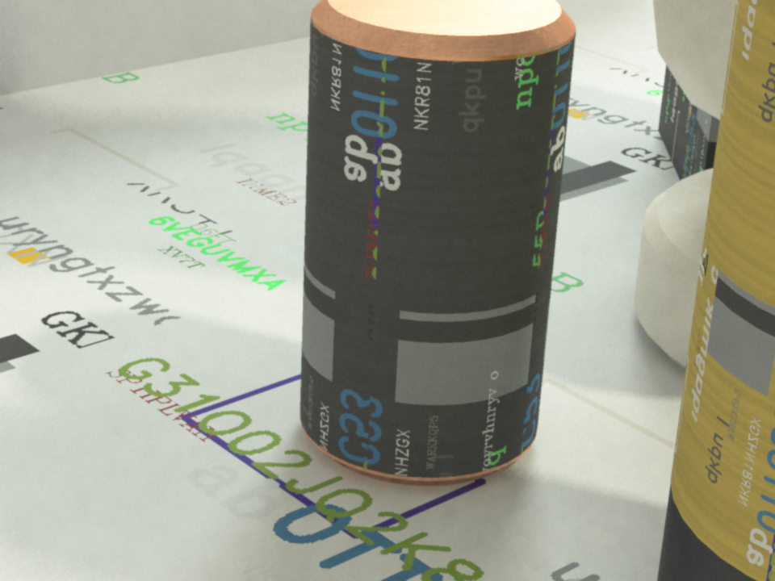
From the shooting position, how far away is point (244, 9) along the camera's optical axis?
30.57 inches

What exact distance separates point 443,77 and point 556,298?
0.577 feet

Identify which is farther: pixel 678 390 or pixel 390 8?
pixel 678 390

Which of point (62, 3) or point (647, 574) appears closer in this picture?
point (647, 574)

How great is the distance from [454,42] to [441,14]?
20 millimetres

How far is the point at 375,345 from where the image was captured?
1.349 feet

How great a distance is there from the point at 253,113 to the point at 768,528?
419 mm

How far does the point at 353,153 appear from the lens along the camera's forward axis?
395 mm

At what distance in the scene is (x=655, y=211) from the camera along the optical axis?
522 mm

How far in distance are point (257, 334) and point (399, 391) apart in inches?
4.04

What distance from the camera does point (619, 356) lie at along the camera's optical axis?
0.50m

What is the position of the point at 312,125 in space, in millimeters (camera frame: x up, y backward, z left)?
(41, -408, 19)

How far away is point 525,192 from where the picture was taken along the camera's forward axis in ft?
1.31

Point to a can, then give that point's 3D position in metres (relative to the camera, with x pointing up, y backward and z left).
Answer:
(430, 231), at (0.014, -0.395, -0.010)

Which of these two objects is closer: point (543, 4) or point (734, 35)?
point (734, 35)

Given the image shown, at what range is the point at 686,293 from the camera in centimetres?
48.4

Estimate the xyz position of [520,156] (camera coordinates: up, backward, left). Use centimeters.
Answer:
(3.2, -39.4, -3.2)

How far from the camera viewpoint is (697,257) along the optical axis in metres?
0.49
